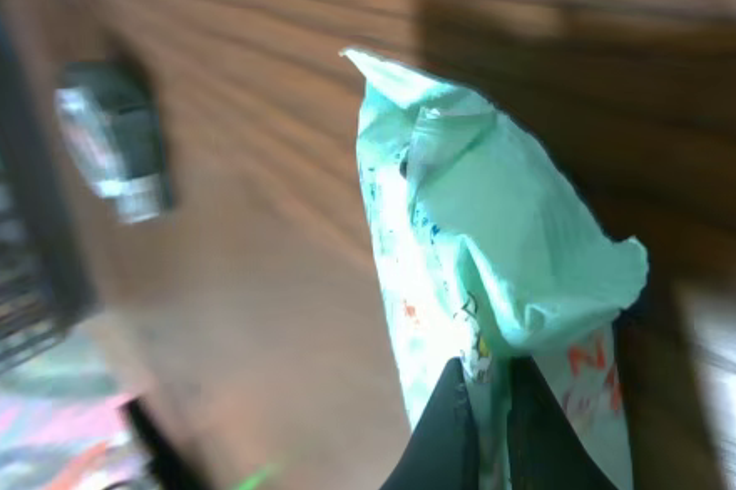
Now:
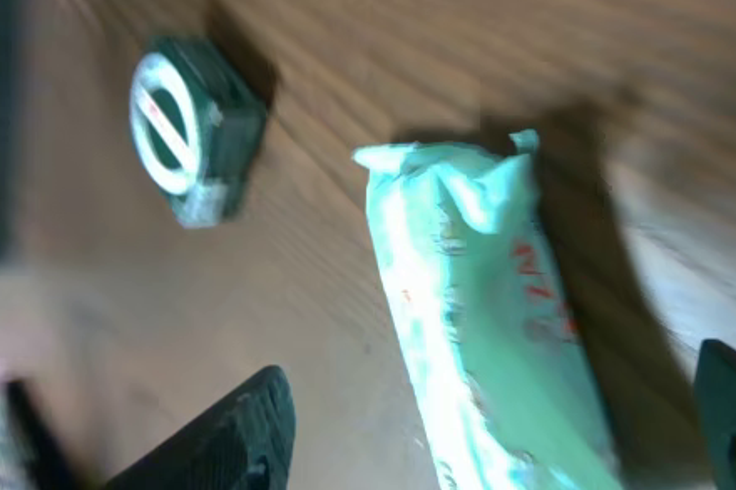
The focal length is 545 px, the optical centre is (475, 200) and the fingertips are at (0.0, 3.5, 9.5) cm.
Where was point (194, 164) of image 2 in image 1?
[113, 166]
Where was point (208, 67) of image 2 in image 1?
[99, 82]
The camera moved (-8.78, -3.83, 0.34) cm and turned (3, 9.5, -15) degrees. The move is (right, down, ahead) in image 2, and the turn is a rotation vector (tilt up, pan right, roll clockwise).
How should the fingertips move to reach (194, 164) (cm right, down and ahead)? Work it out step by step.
Match in image 1: (113, 166)
Lens distortion: small
Without the rotation = (113, 166) rotated by (-3, -9.5, 15) degrees = (-9, 74)
Disparity in x = -9 - 194 = -203 px
Pixels from centre = -9 - 475 = -484 px
Depth = (focal length × move right - pixels from centre × move ahead) / disparity = (545 × (-8.78) - (-484) × 0.34) / (-203) = (-4785.1 - (-164.56)) / (-203) = -4620.54 / (-203) = 22.8 cm
Right of the camera = (x - centre x) × depth / focal length = (194 - 475) × 22.8 / 545 = -11.8 cm
Down from the camera = (y - centre y) × depth / focal length = (164 - 200) × 22.8 / 545 = -1.5 cm
Offset = (right, down, depth) - fingertips = (-11.8, -1.5, 22.8) - (0.0, 3.5, 9.5) = (-11.8, -5.0, 13.3) cm
Would closing now pinch that exact spot? no
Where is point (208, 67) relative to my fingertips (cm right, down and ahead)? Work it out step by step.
Match in image 1: (99, 82)
Lens distortion: small
Without the rotation = (99, 82) rotated by (-3, -9.5, 15) degrees = (4, -19)
Disparity in x = 4 - 208 = -204 px
Pixels from centre = 4 - 475 = -471 px
Depth = (focal length × move right - pixels from centre × move ahead) / disparity = (545 × (-8.78) - (-471) × 0.34) / (-204) = (-4785.1 - (-160.14)) / (-204) = -4624.96 / (-204) = 22.7 cm
Right of the camera = (x - centre x) × depth / focal length = (208 - 475) × 22.7 / 545 = -11.1 cm
Down from the camera = (y - centre y) × depth / focal length = (67 - 200) × 22.7 / 545 = -5.5 cm
Offset = (right, down, depth) - fingertips = (-11.1, -5.5, 22.7) - (0.0, 3.5, 9.5) = (-11.1, -9.0, 13.2) cm
Would closing now pinch that exact spot? no
